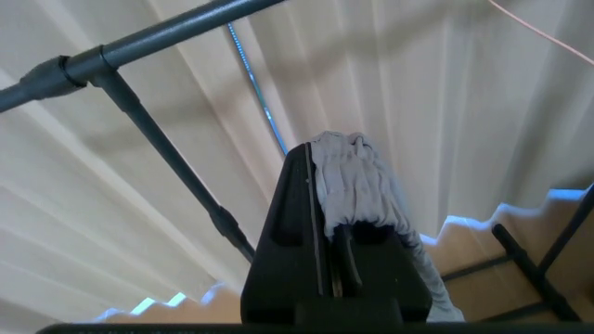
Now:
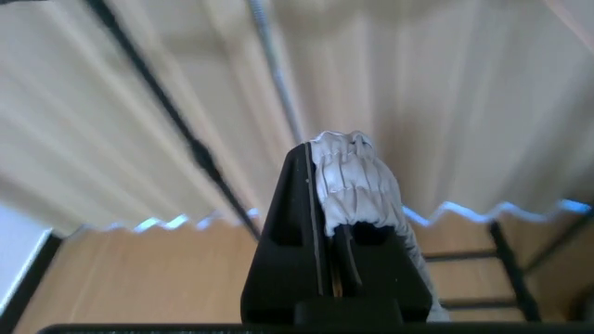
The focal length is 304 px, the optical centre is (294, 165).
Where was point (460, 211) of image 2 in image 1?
[464, 222]
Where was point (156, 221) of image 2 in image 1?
[153, 300]
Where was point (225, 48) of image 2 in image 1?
[214, 110]
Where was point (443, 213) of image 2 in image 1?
[448, 229]
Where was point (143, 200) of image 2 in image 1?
[135, 284]
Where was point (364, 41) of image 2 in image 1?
[353, 80]
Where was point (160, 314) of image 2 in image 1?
out of view
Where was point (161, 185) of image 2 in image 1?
[155, 263]
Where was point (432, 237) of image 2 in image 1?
[444, 254]
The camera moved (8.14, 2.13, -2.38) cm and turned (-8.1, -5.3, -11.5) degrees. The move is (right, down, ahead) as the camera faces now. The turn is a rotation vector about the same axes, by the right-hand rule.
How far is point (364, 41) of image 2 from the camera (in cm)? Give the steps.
Same point in image 1: (353, 80)
Lens distortion: small
With the camera's turn undone = (353, 80) rotated by (8.1, 5.3, 11.5) degrees = (408, 47)
Parallax in x = 408 - 364 = 44 px
Pixels from centre = 408 - 294 = 114 px
Depth = (focal length * move right - pixels from centre * move ahead) / parallax = (304 * 8.14 - 114 * (-2.38)) / 44 = (2474.56 - (-271.32)) / 44 = 2745.88 / 44 = 62.4 cm
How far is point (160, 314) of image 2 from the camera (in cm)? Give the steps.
Same point in image 1: out of view, so can't triangulate
Depth: about 124.6 cm
